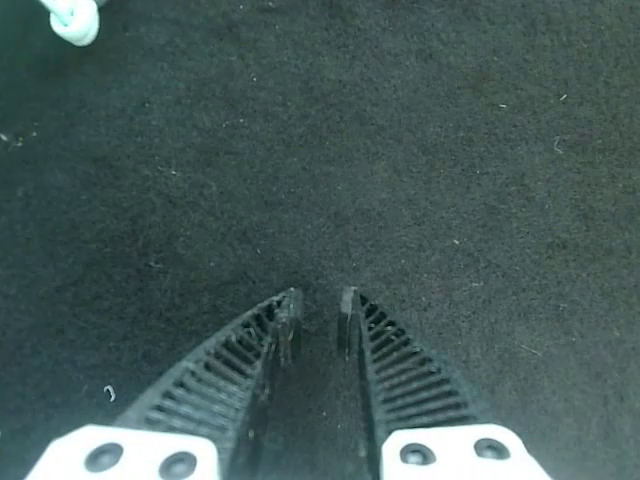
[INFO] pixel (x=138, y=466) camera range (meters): 0.070
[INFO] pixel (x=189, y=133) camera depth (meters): 0.170
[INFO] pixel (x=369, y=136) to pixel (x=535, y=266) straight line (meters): 0.077
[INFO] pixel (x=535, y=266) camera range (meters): 0.165
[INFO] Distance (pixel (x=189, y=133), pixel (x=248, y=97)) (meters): 0.026
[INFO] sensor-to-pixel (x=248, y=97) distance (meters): 0.173
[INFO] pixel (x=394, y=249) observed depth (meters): 0.166
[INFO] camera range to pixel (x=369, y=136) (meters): 0.172
